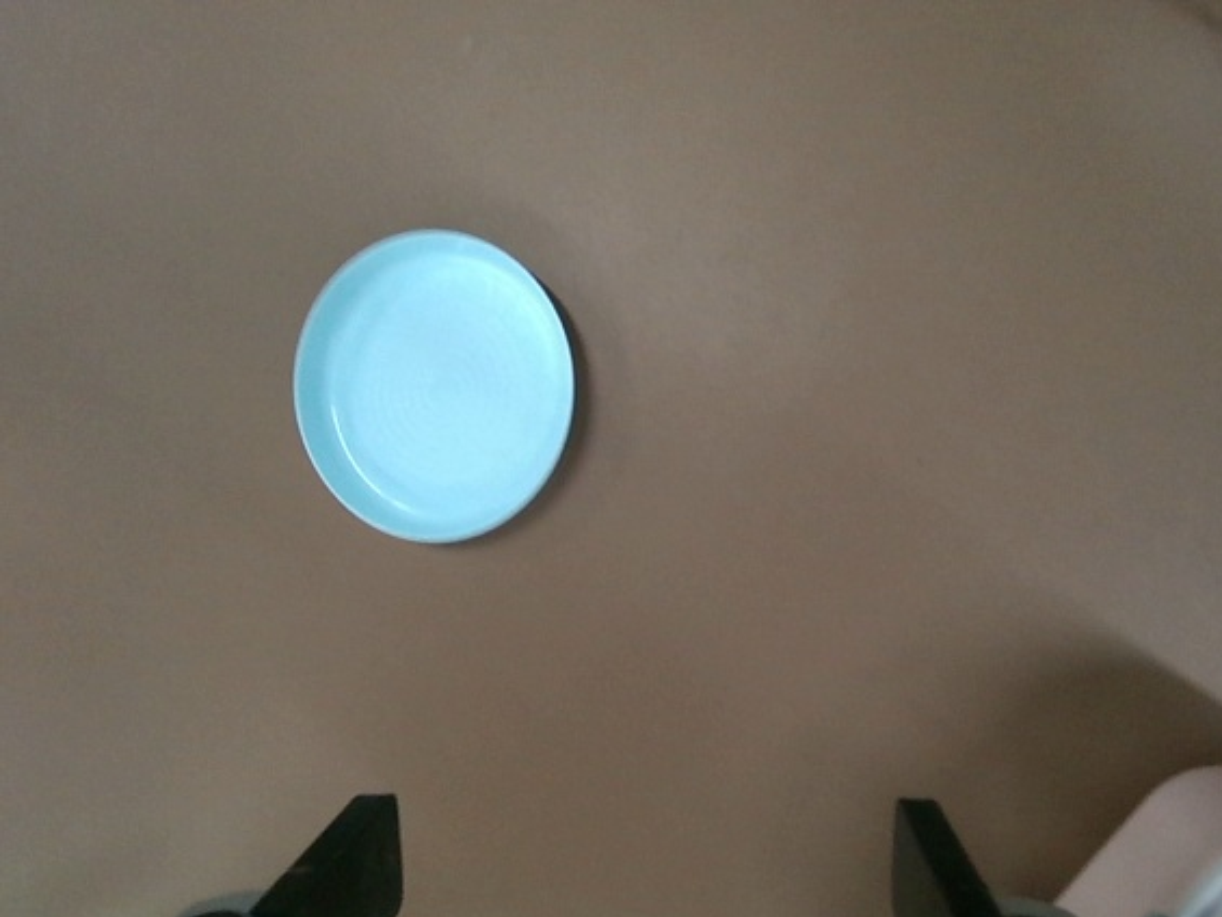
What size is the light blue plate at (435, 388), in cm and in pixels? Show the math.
True size: about 18.7 cm
Edges: (434, 232), (434, 541)
Apparent size = 541 - 232 = 309 px
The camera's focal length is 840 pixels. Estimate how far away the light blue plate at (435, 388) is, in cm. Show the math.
Distance from the camera = focal length * true size / apparent size = 840 * 18.7 / 309 = 50.8 cm
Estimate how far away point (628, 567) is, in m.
0.51
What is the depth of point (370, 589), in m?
0.54
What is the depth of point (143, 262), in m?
0.56
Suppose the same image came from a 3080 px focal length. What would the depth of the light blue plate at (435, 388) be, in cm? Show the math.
Distance from the camera = focal length * true size / apparent size = 3080 * 18.7 / 309 = 186.4 cm
